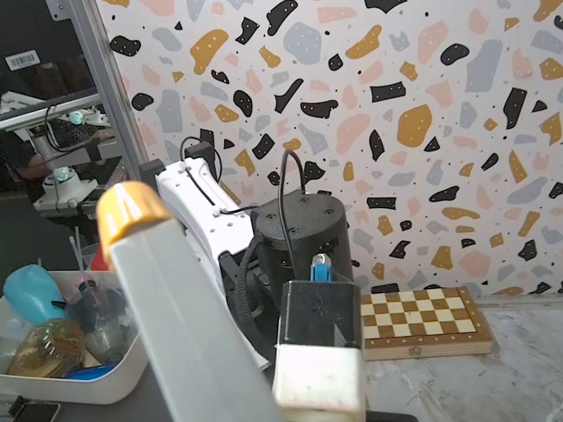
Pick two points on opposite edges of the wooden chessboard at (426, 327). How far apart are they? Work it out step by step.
Real span ≈ 12.1 cm
Opposite edges: (424, 289), (428, 356)
Span in the image = √((428 - 424)² + (356 - 289)²) = 67 px
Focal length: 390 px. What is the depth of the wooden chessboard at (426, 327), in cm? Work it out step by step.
Depth = focal length × real span / span in the image = 390 × 12.1 / 67 = 70.4 cm
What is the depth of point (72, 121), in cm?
76.2
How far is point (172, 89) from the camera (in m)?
0.641
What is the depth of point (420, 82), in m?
0.600
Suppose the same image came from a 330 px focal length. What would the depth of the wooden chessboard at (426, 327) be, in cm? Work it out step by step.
Depth = focal length × real span / span in the image = 330 × 12.1 / 67 = 59.6 cm
